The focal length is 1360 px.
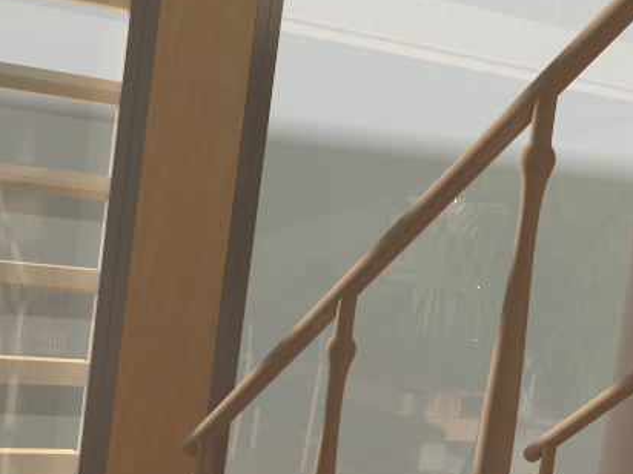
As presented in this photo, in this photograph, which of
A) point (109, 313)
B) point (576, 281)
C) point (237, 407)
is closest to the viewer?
point (237, 407)

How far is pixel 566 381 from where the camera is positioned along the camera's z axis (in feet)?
18.3

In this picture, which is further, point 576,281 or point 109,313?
point 576,281

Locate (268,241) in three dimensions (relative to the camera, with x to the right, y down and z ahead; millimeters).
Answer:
(-169, 17, 4747)

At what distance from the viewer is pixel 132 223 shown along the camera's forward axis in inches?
175

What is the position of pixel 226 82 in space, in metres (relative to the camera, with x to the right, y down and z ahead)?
(-0.30, -0.51, 4.59)

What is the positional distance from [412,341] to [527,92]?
3.19m

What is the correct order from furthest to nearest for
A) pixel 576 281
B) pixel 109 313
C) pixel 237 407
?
pixel 576 281 > pixel 109 313 > pixel 237 407

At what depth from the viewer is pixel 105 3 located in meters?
4.33

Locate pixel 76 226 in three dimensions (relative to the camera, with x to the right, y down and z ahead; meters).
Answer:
(-0.77, -0.03, 4.33)

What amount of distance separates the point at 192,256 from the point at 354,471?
1.08 meters

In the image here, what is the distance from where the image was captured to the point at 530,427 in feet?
18.0

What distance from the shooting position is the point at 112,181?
14.4ft

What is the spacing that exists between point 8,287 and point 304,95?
126 cm

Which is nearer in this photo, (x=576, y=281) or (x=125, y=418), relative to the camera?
(x=125, y=418)

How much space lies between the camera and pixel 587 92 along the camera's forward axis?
5496 mm

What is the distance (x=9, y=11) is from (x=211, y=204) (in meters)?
0.93

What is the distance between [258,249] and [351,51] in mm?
774

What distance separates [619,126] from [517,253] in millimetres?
3763

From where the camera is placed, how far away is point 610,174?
5.61 metres

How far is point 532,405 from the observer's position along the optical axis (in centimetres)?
549

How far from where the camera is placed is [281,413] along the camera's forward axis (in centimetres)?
484
